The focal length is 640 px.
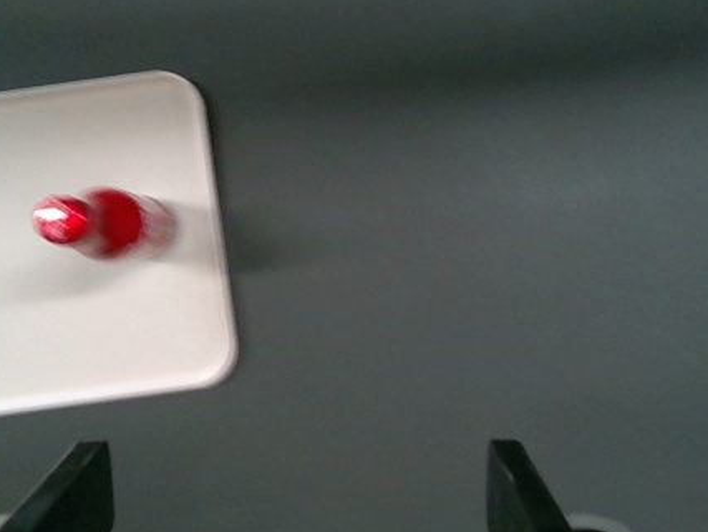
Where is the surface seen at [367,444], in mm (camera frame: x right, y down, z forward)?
(11, 150, 546)

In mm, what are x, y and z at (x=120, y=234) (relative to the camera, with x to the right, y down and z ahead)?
(-145, -20, 389)

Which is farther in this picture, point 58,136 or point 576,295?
point 576,295

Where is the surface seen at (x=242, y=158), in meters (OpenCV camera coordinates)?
(-0.094, -0.091, 0.531)

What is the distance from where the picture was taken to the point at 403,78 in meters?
0.54

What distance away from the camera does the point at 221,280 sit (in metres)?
0.53

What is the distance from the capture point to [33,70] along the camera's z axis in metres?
0.52

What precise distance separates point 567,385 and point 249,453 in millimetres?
276

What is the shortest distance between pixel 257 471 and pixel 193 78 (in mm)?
334

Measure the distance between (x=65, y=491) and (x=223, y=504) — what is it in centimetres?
44.9

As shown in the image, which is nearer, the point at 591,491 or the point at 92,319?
the point at 92,319

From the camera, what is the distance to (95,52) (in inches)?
20.48

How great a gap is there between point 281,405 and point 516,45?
367 millimetres

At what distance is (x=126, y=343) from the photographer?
1.731 feet

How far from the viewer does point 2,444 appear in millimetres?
524

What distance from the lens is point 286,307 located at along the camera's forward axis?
53.8 cm

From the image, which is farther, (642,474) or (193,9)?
(642,474)

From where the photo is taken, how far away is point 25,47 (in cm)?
51.6

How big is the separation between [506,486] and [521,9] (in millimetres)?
514

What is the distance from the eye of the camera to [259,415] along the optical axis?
53.9cm

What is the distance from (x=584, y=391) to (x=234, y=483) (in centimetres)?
30.6
